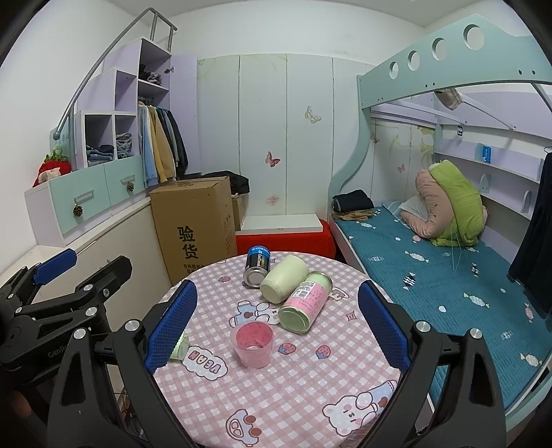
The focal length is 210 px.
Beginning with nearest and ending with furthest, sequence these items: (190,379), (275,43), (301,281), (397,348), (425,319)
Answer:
(397,348), (190,379), (301,281), (425,319), (275,43)

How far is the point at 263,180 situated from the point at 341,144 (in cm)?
75.1

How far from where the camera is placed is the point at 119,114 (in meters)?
0.867

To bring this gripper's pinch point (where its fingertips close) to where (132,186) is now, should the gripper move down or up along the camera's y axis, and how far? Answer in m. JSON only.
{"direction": "up", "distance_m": 0.262}

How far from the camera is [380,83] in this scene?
1097 millimetres

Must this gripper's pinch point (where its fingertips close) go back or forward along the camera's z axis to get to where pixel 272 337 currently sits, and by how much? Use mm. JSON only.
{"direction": "forward", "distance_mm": 166}

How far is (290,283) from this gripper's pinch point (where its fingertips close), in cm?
33.5

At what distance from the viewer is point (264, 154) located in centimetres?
171.8

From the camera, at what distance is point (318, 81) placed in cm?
147.1

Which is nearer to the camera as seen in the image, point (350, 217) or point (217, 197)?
point (217, 197)

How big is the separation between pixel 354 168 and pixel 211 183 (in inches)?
48.13

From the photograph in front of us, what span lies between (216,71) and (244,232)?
4.617 ft

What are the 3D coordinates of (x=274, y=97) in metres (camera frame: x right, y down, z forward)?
(-0.010, -1.045, 1.530)

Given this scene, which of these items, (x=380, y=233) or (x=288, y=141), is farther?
(x=288, y=141)

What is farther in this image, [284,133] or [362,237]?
[284,133]

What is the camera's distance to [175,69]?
51.49 inches

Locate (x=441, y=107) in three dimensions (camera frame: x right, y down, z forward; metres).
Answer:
(1.598, -1.133, 1.348)

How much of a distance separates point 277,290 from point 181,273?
1097 mm

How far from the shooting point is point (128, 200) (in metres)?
1.050

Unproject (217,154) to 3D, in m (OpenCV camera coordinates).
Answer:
(-0.493, -0.596, 1.704)

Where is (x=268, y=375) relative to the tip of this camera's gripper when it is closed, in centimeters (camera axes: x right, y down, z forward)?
(-1.2, 21.6, 16.0)

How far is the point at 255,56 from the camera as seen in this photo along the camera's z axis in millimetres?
1381

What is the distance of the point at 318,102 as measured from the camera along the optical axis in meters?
1.545

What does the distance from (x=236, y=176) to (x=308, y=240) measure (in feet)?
2.420

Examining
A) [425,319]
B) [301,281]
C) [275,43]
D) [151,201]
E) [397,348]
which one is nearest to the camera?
[397,348]

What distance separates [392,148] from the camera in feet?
5.452

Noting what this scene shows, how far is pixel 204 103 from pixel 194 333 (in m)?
1.760
